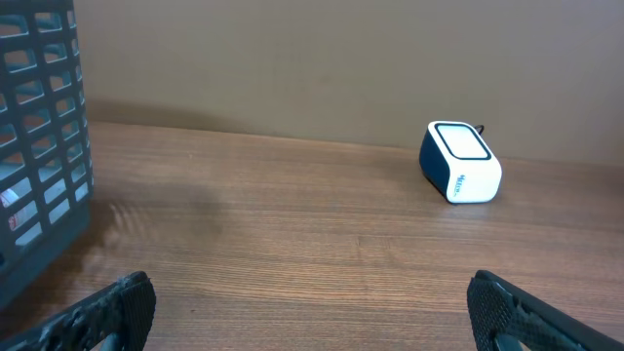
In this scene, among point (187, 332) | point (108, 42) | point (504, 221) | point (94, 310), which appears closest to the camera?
point (94, 310)

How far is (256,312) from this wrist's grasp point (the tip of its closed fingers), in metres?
0.212

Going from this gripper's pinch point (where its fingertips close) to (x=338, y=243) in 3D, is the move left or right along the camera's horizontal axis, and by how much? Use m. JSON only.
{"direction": "right", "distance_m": 0.031}

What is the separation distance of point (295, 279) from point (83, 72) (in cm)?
55.1

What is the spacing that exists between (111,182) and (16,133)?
20.7cm

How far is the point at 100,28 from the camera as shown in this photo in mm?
528

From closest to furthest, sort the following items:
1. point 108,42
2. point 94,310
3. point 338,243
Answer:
point 94,310, point 338,243, point 108,42

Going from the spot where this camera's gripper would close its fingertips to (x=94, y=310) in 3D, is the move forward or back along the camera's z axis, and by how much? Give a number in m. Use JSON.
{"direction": "back", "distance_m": 0.024}

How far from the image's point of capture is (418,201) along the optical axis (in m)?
0.471

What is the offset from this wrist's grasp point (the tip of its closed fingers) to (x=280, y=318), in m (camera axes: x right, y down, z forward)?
(-0.028, 0.091, 0.183)

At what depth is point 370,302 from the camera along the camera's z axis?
303 millimetres

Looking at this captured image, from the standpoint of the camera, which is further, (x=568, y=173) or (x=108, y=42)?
(x=568, y=173)

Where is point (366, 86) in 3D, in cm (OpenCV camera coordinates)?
(9.7, -16.5, 58.1)

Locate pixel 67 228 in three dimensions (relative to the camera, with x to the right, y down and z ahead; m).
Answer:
(-0.241, 0.051, 0.308)

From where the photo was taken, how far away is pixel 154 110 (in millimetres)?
603

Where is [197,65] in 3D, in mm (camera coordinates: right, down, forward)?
(-206, -197, 561)

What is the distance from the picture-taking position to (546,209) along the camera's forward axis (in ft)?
1.612

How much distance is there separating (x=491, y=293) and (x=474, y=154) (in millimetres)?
446

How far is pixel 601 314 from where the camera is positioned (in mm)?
320

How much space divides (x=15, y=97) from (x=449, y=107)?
613mm

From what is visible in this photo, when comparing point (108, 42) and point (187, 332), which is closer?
point (187, 332)

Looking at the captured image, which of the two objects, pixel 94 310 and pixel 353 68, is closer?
pixel 94 310

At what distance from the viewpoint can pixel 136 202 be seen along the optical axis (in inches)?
15.63

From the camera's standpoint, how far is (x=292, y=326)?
273 mm

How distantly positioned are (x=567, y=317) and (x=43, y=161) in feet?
1.129

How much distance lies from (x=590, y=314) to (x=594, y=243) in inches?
6.18

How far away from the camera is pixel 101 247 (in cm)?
32.7
